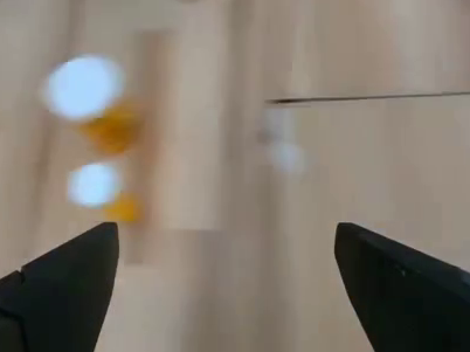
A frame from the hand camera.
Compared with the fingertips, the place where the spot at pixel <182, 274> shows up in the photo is lower.
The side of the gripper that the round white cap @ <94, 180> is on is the left.
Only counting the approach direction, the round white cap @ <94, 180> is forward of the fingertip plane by 10.7 centimeters.
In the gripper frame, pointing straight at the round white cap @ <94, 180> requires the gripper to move down.
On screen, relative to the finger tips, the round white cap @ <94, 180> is higher.
